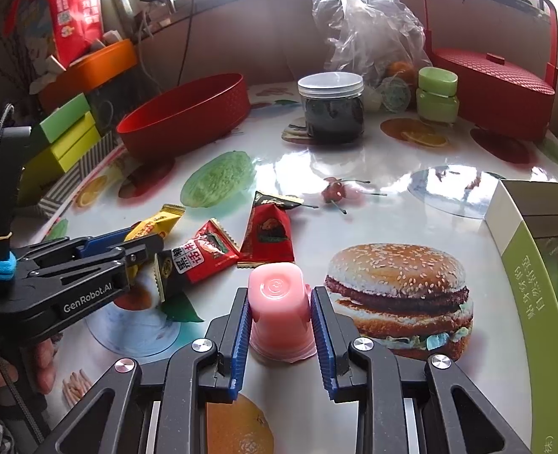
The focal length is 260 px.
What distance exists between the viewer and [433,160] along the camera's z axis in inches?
8.23

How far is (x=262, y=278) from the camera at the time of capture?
0.11 meters

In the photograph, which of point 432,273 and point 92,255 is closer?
point 432,273

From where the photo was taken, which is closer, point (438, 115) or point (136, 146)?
point (438, 115)

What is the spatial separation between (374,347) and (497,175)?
224 mm

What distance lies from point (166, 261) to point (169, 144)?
199mm

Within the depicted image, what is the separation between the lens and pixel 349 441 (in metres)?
0.09

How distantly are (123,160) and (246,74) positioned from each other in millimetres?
314

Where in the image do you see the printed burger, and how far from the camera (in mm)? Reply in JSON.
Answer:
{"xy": [400, 299], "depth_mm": 132}

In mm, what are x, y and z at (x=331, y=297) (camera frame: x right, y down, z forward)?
(30, 41, 144)

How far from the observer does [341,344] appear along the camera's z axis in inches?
2.97

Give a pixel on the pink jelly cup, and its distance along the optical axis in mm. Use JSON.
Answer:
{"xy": [278, 316], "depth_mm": 103}

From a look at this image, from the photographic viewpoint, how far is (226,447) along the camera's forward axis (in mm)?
94

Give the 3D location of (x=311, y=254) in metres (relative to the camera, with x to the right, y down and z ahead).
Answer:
(0.021, 0.018, 0.168)

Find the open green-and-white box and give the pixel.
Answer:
(533, 303)

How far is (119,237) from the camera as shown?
191mm

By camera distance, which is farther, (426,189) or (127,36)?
(127,36)

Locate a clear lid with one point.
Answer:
(331, 84)

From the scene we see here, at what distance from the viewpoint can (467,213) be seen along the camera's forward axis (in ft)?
0.52

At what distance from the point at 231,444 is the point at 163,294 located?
0.10 m

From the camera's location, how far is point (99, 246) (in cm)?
17.3
